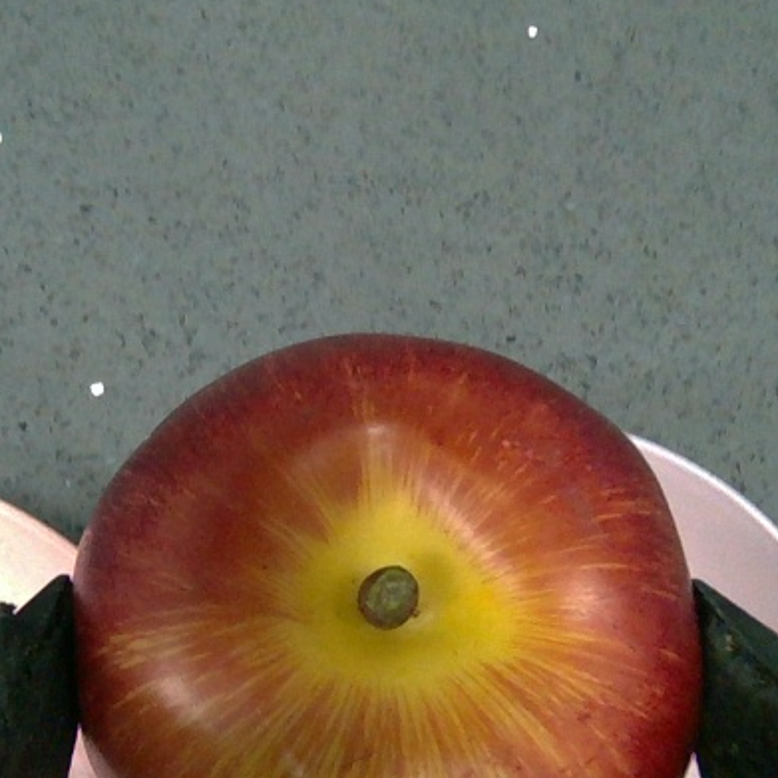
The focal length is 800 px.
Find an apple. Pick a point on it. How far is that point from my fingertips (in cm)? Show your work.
Where the fingertips would meet: at (380, 613), depth ≈ 10.2 cm
Apple: at (422, 456), depth ≈ 8.3 cm
Ahead = object depth - fingertip depth = 8.3 - 10.2 = -1.9 cm
Right of the fingertips ≈ 0.3 cm
Down from the fingertips ≈ -2.0 cm
Straight-line distance = sqrt(ahead^2 + right^2 + down^2) = sqrt((-1.9)^2 + 0.3^2 + (-2.0)^2) = 2.8 cm
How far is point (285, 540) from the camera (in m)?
0.083
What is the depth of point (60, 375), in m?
0.220
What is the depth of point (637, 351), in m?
0.236
